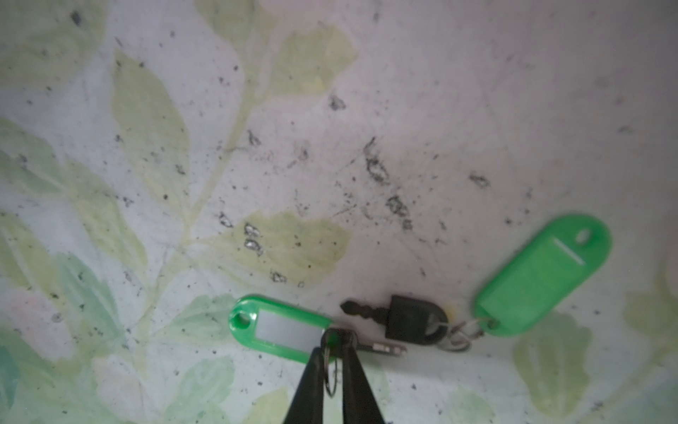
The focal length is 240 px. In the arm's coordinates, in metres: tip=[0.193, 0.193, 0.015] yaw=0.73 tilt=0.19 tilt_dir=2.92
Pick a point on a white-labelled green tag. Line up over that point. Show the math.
White-labelled green tag: at (283, 330)
Where the gripper would land: (335, 350)
Gap right in the picture ≈ -0.022 m
Gap up in the picture ≈ 0.005 m
Picture right, in the arm's axes = (cos(yaw), sin(yaw)) = (cos(0.73), sin(0.73)) = (0.745, 0.667)
Picture up, in the arm's axes = (-sin(yaw), cos(yaw)) = (-0.667, 0.745)
Move = gap right * picture right + gap up * picture up = -0.022 * (0.745, 0.667) + 0.005 * (-0.667, 0.745) = (-0.020, -0.011) m
Goal = tip + move = (0.193, 0.193) + (-0.020, -0.011) = (0.173, 0.182) m
Distance to move = sqrt((-0.020)^2 + (-0.011)^2) = 0.023 m
Lined up before the move (within 0.02 m)? 0.023 >= 0.02, so no
